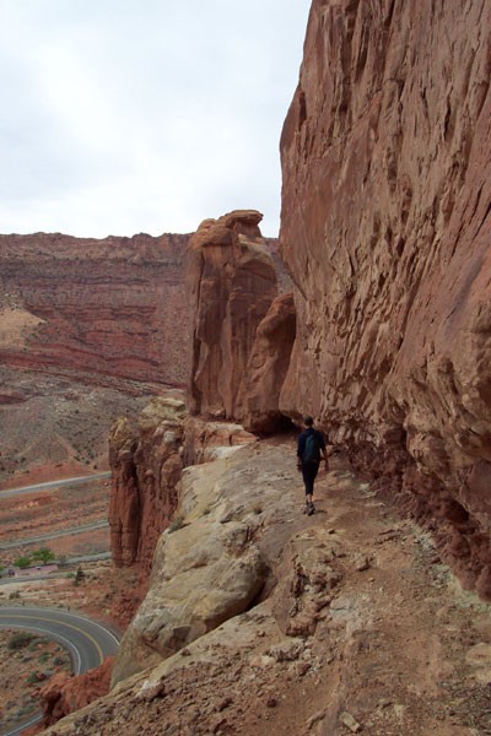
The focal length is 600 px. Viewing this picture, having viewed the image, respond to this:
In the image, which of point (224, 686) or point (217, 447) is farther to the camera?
point (217, 447)

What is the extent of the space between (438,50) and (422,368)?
11.6 ft

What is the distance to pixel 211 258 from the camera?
933 inches

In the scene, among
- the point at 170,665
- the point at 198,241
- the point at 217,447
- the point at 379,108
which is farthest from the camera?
the point at 198,241

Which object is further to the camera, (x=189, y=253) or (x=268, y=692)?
(x=189, y=253)

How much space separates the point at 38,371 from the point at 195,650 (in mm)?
73285

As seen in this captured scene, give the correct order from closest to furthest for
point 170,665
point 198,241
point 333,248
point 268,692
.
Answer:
point 268,692
point 170,665
point 333,248
point 198,241

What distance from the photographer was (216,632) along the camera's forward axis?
6.35 metres

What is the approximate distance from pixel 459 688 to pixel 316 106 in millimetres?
11071

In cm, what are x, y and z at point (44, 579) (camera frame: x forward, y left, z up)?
(3272, 1102, -1163)

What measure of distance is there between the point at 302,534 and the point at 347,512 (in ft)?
3.33

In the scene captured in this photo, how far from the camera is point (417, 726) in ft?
12.3

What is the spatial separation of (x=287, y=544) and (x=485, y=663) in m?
3.51

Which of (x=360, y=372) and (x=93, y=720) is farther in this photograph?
(x=360, y=372)

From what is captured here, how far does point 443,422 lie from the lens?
5.10m

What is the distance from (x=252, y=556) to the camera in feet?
26.1

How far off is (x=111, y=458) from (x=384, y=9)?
26890 millimetres

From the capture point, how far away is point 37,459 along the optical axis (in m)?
58.0

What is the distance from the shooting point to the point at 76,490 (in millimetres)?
50219

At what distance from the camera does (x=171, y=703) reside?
5.37 m

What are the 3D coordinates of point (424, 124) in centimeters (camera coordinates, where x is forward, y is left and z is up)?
(681, -204, 279)

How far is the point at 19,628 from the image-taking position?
24812mm

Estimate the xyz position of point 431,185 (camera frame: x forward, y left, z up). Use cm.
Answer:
(643, -201, 197)
